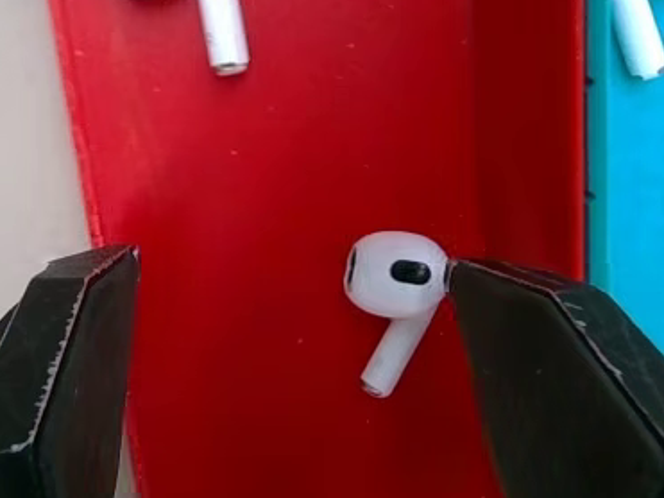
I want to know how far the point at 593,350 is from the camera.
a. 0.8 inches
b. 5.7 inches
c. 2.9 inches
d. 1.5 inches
c.
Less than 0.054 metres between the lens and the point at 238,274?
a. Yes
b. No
b.
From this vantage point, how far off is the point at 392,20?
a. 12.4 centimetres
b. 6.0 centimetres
a.
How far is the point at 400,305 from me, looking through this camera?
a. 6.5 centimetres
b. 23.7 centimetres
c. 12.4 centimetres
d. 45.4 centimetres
c.
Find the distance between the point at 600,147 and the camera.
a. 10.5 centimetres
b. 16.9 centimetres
a.
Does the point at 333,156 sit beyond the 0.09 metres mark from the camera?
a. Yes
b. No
a.
